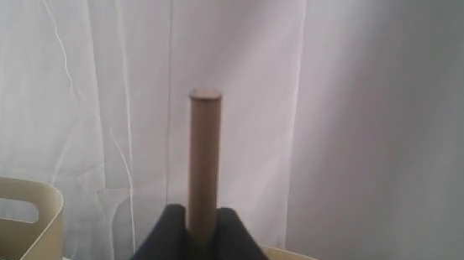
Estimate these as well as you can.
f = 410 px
Query: The chopstick at (205,150) — depth in mm?
Result: 94
Query: vertical offset, wrist-cam image, gripper line to the chopstick at (205,150)
Answer in mm. Count up as positive.
Result: +33
